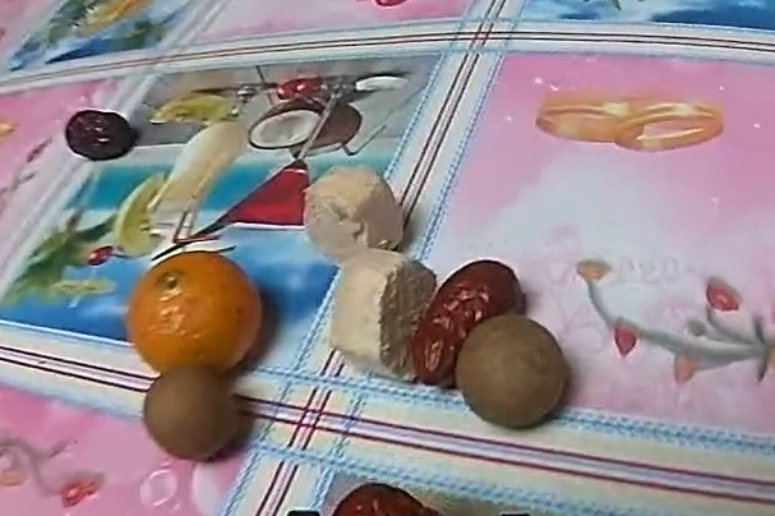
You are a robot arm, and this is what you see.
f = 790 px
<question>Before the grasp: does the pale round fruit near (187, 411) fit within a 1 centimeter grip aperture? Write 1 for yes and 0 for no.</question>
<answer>0</answer>
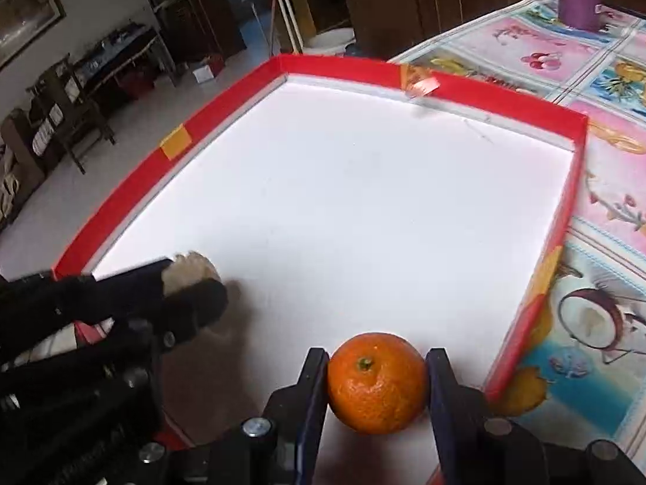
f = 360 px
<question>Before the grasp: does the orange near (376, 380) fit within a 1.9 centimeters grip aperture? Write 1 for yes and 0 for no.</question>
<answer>0</answer>
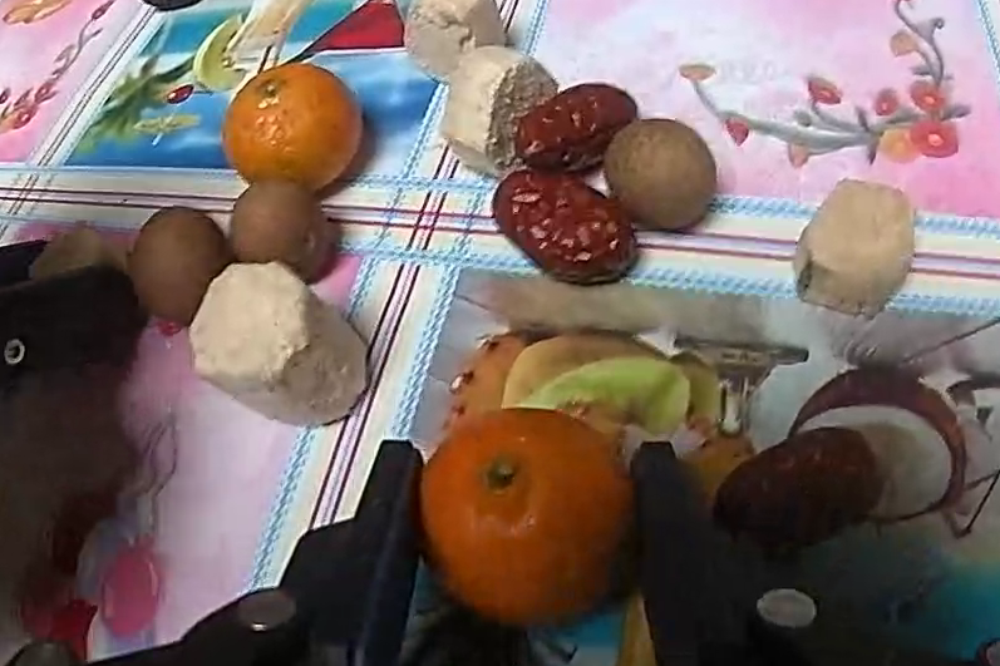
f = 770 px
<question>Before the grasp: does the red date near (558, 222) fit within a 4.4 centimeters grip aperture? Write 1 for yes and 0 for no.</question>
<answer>1</answer>
